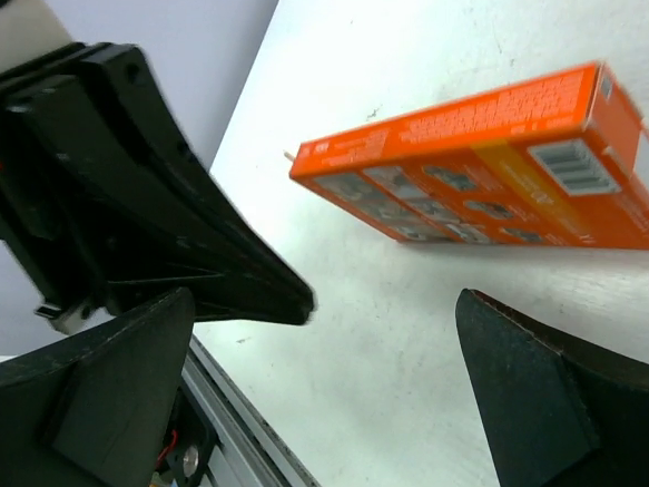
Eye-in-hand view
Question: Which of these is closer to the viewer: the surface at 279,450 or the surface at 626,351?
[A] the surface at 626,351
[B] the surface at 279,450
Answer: [A] the surface at 626,351

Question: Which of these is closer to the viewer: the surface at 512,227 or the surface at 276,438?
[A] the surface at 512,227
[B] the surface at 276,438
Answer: [A] the surface at 512,227

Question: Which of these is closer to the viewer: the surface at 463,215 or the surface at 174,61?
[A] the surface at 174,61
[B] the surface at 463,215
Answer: [B] the surface at 463,215

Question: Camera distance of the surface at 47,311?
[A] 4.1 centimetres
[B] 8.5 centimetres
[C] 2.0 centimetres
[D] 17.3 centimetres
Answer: [D] 17.3 centimetres

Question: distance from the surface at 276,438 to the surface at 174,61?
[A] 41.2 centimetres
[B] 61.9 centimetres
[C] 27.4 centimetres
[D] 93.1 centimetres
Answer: [B] 61.9 centimetres

